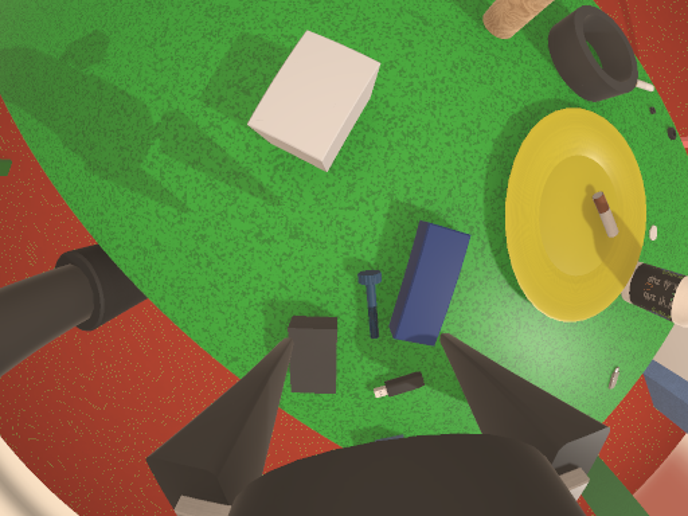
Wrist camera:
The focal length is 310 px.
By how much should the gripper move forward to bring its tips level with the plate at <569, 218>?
About 4.3 in.

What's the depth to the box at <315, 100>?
About 6.5 in.

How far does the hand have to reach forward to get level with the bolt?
About 3.6 in.

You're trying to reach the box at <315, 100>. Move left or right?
Left.

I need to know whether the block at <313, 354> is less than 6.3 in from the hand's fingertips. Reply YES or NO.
YES.

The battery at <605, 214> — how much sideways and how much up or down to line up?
Right 10.0 in; up 2.8 in.

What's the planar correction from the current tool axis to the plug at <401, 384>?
Right 1.6 in; down 3.8 in.

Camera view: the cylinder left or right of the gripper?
Right.

